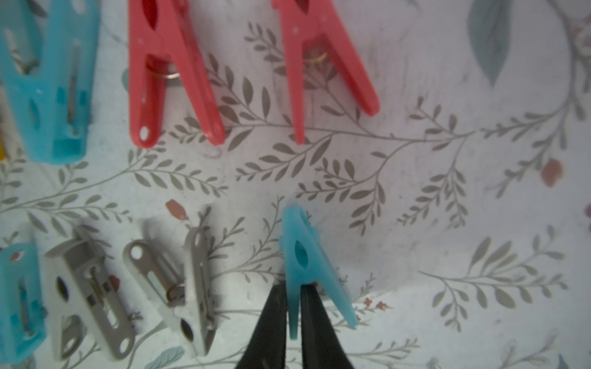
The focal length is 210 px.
[INFO] Image vertical correction to aim the fingers at the teal clothespin at x=301, y=256: Up.
[INFO] the teal clothespin at x=301, y=256 offset from gripper (L/R): Right 3 mm.
